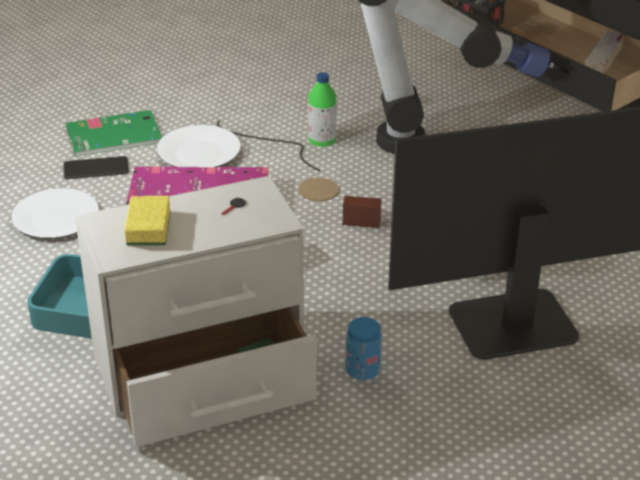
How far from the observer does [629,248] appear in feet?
7.59

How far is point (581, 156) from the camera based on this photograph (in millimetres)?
2151

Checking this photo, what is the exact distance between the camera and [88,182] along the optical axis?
275.2 cm

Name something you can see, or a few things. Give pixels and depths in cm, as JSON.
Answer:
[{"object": "coaster", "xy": [318, 189], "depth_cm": 272.8}, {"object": "jar", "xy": [363, 348], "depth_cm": 217.3}]

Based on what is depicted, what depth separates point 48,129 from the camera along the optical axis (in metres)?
2.94

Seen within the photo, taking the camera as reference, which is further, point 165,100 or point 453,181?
point 165,100

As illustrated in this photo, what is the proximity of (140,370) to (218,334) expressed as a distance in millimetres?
156

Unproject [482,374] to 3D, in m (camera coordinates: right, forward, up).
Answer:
(0.301, 2.242, -0.249)

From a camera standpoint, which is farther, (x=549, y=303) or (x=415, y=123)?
(x=415, y=123)

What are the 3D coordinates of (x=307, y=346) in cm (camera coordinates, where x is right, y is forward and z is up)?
(-2.2, 208.9, -18.4)

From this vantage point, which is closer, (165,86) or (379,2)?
(379,2)

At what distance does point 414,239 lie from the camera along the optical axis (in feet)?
7.10

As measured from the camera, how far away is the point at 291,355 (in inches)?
82.17

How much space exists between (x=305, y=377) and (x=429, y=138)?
18.56 inches

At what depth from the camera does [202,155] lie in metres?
2.84

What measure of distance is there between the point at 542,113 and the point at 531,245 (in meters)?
0.89

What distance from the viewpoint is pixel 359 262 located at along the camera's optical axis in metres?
2.52

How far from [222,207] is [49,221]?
0.66 metres
